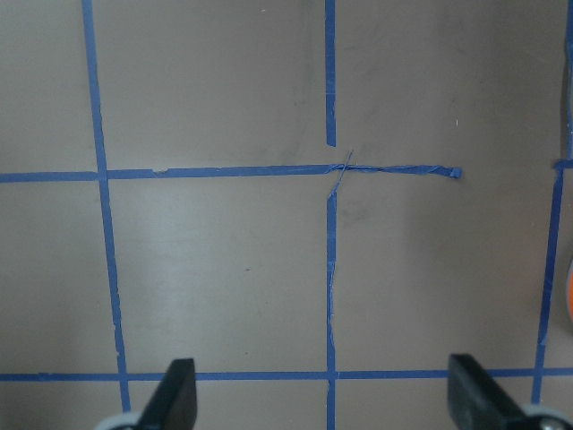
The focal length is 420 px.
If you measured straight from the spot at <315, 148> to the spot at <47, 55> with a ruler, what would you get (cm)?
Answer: Around 29.1 cm.
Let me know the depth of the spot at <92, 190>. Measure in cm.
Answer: 44.7 cm, roughly.
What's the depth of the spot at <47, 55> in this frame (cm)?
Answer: 42.3 cm from the camera.
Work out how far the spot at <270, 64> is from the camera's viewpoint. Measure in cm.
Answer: Estimated at 41.9 cm.
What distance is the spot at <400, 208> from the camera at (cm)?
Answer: Close to 44.3 cm.
